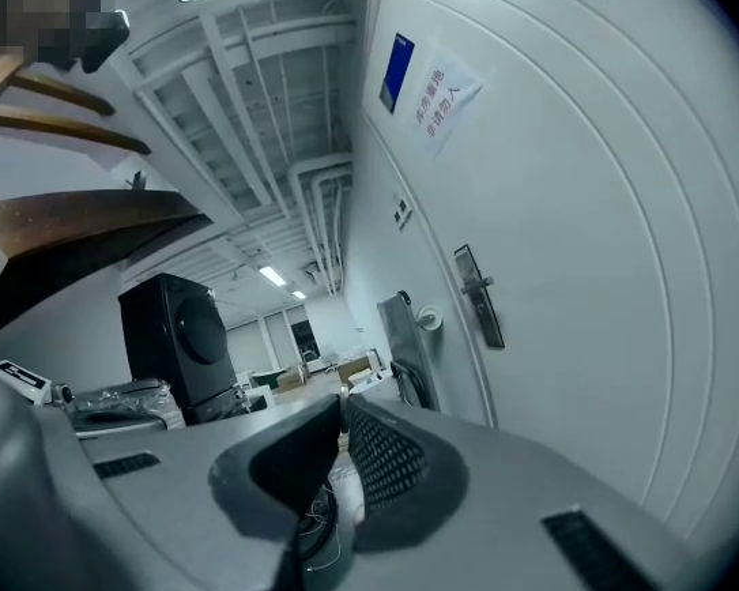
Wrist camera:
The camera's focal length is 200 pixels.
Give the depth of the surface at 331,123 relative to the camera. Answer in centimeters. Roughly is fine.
Approximately 127 centimeters.
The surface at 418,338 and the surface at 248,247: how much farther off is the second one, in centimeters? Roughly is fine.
Roughly 170 centimeters farther from the camera.
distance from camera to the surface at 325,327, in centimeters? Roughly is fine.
That's 438 centimeters.
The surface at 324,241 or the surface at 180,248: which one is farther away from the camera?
The farther one is the surface at 324,241.
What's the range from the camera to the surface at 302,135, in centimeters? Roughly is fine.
I'd estimate 134 centimeters.
